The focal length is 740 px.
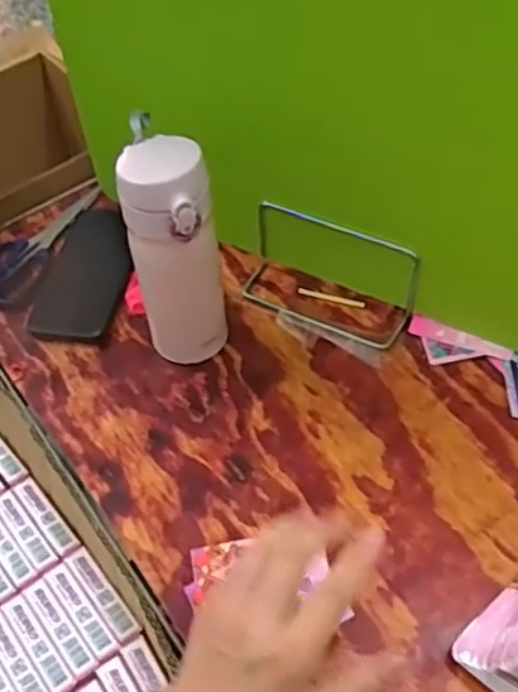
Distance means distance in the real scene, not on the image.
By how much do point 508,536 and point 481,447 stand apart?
2.93 inches

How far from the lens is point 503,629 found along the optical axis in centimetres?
47.1

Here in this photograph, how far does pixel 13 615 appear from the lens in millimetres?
566

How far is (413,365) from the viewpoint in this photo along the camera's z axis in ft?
2.100

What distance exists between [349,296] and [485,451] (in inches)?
7.64

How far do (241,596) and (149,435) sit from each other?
25.1cm

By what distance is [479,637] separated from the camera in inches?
18.75

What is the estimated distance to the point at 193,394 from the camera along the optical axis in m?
0.629

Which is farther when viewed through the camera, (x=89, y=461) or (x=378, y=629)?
(x=89, y=461)

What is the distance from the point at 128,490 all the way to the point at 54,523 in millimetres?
93

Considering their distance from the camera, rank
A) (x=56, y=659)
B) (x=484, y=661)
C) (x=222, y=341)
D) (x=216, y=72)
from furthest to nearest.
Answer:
(x=216, y=72)
(x=222, y=341)
(x=56, y=659)
(x=484, y=661)

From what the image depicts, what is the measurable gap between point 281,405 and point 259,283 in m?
0.141

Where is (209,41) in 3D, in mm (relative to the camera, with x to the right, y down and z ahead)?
(-53, -306, 791)

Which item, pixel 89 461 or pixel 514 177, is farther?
pixel 514 177

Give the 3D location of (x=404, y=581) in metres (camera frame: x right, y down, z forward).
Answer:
(0.104, 0.169, 0.524)

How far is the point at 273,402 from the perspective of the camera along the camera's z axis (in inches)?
24.52

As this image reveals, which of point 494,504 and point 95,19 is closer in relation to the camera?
point 494,504

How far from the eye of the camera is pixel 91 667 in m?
0.536

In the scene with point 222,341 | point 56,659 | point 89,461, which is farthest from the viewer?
point 222,341

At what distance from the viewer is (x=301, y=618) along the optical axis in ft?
1.196

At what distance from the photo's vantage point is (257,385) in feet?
2.076

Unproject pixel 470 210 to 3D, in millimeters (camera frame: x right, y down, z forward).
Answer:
(183, -115, 682)

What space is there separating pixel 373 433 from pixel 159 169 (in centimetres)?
26.2
